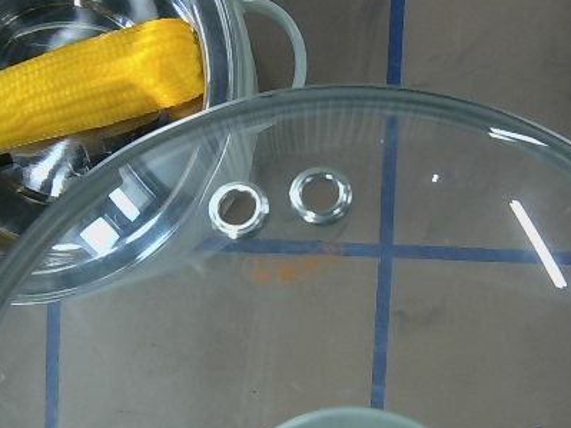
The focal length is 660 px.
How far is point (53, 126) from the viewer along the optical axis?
0.397 m

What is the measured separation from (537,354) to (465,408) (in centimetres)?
6.7

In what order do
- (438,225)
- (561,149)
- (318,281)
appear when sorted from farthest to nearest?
(438,225), (318,281), (561,149)

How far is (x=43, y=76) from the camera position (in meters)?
0.388

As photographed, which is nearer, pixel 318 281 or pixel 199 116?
pixel 199 116

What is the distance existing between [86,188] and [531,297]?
1.059ft

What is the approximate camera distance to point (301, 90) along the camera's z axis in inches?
8.61

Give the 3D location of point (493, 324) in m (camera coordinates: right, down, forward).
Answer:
(0.149, 0.079, 0.467)

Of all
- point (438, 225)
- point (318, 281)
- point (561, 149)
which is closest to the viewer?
point (561, 149)

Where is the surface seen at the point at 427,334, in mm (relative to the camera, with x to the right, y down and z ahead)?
(103, 87, 474)

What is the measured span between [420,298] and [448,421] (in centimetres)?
9.3

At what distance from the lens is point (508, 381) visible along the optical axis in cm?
46.4

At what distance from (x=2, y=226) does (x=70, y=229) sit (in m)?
0.230

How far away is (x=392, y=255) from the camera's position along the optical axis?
0.464 m

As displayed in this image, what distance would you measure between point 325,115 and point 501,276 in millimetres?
279

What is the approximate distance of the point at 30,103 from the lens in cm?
38.9

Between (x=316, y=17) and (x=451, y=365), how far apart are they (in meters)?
0.267

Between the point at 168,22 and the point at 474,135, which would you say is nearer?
the point at 474,135

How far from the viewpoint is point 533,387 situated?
45.3 cm

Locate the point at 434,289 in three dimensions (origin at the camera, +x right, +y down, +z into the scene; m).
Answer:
(0.107, 0.054, 0.470)

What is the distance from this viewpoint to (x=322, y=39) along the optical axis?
0.477 m

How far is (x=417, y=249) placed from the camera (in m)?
0.463
